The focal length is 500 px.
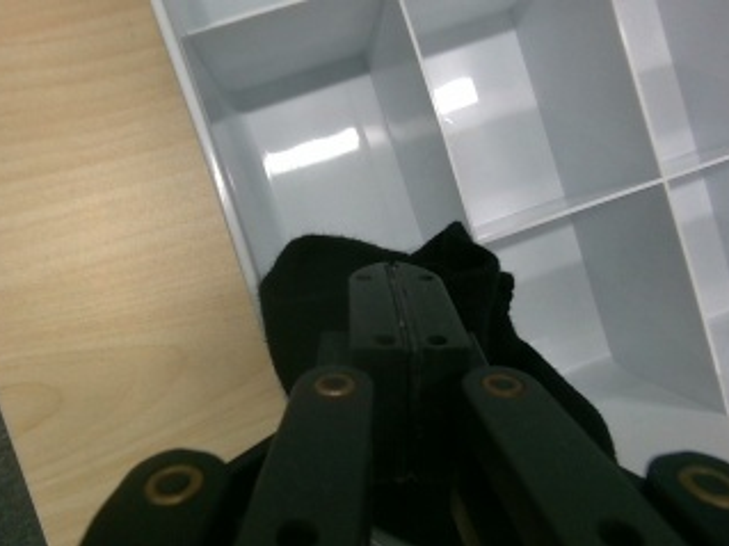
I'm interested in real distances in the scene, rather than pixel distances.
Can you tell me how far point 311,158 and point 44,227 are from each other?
102 millimetres

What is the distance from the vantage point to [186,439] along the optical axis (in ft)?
0.62

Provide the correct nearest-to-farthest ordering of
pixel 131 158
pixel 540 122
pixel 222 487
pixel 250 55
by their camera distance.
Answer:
pixel 222 487
pixel 250 55
pixel 131 158
pixel 540 122

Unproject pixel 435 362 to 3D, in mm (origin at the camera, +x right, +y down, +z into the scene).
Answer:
(11, 14, 79)

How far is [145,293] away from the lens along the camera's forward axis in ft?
0.60

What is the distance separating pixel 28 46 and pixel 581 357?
24.2 centimetres

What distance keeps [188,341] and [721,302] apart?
21.9 cm

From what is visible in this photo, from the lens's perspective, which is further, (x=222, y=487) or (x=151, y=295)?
(x=151, y=295)

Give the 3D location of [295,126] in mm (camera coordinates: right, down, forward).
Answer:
(-26, -55, 187)

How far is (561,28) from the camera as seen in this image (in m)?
0.17

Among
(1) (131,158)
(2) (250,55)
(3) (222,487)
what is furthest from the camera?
(1) (131,158)

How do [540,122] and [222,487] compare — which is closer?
[222,487]

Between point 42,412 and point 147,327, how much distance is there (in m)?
0.05

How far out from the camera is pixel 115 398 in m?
0.18

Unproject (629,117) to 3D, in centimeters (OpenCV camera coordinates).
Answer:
(8.1, -4.8, 15.5)

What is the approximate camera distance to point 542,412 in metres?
0.07

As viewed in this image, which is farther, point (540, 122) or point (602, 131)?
point (540, 122)

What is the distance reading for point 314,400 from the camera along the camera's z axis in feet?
0.22

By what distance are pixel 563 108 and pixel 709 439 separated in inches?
4.67

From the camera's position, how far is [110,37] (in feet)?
0.58

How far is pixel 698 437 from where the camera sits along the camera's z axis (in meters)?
0.15

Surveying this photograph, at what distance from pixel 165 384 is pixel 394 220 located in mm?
108

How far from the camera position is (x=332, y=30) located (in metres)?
0.17
